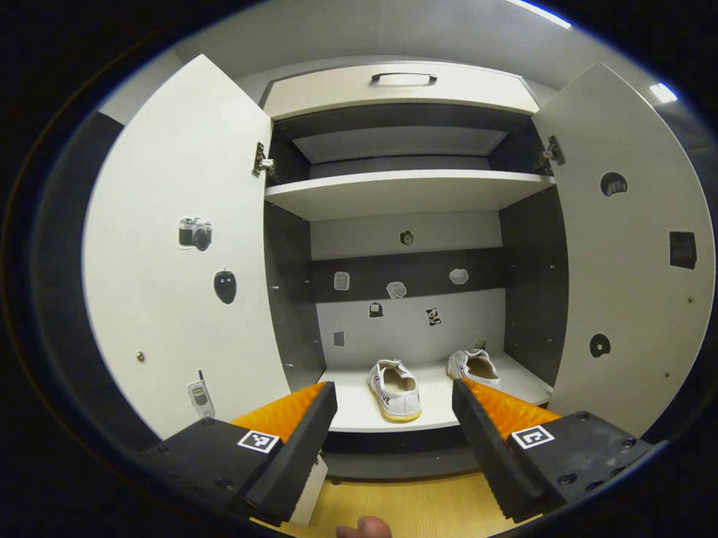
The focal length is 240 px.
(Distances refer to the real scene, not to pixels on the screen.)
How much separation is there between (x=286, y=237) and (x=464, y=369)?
17.55 inches

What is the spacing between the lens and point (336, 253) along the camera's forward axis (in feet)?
1.920

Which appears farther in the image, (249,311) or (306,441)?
(249,311)

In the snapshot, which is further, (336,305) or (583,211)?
(336,305)

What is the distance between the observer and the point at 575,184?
0.219m

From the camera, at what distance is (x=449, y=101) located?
0.971ft

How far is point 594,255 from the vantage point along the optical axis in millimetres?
203

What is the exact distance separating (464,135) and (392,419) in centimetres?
66.1

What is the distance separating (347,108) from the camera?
334 mm

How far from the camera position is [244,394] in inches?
8.71

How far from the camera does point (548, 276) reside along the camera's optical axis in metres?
0.333

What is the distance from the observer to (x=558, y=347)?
0.290 meters

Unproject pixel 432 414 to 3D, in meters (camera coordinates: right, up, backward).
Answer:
(0.119, -0.290, -0.330)

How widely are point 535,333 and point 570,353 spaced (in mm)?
136

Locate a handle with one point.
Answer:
(404,75)

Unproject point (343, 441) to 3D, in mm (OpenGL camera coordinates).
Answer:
(-58, -496, -456)

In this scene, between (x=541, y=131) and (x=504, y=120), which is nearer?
(x=541, y=131)

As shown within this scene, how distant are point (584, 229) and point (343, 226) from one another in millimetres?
508
